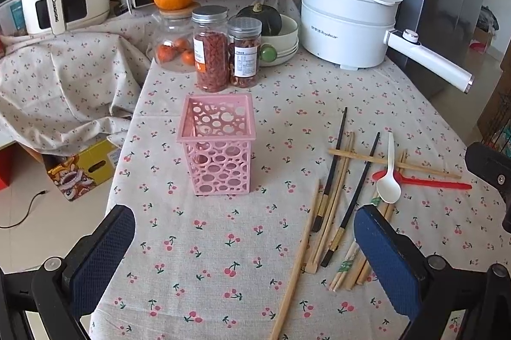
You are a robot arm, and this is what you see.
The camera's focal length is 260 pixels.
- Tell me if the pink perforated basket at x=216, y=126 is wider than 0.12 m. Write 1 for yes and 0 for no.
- 0
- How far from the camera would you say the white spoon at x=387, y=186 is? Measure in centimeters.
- 30.5 cm
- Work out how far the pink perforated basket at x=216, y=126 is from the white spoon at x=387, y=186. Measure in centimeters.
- 23.8 cm
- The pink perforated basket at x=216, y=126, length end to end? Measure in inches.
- 4.7 in
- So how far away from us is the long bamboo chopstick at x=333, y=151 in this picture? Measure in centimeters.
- 35.4 cm
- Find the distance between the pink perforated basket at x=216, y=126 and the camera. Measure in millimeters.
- 328 mm
